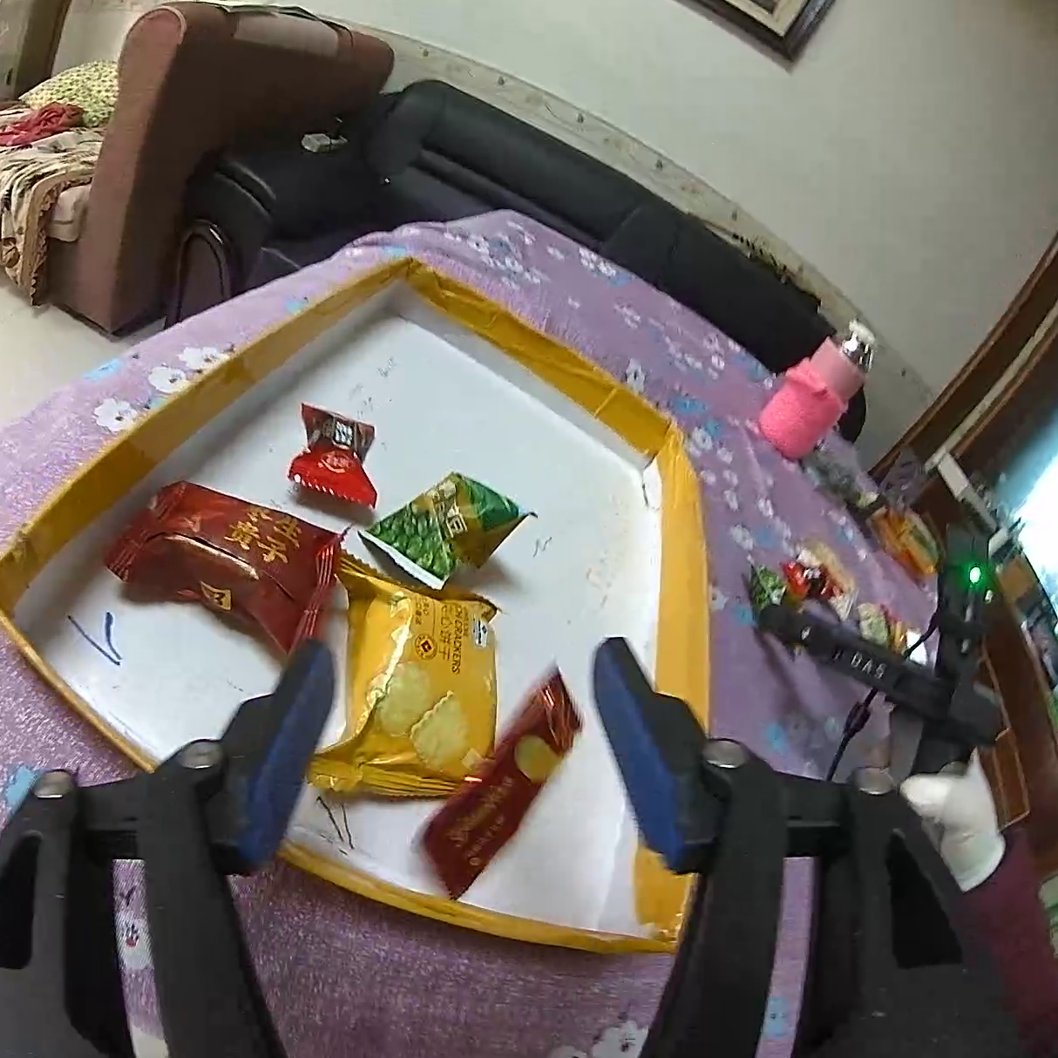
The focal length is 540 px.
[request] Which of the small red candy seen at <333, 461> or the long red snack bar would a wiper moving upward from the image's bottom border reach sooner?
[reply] the long red snack bar
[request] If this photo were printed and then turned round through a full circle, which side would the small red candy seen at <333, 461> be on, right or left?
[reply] left
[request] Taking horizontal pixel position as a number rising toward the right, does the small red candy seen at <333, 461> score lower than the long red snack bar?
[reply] yes
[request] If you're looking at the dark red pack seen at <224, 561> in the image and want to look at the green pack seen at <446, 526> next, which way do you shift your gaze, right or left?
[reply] right
